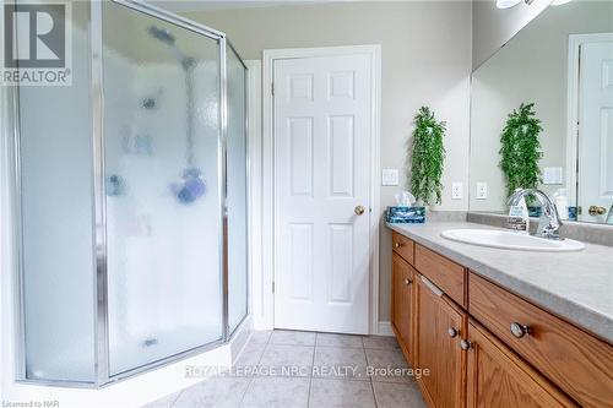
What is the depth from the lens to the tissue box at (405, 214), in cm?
168.8
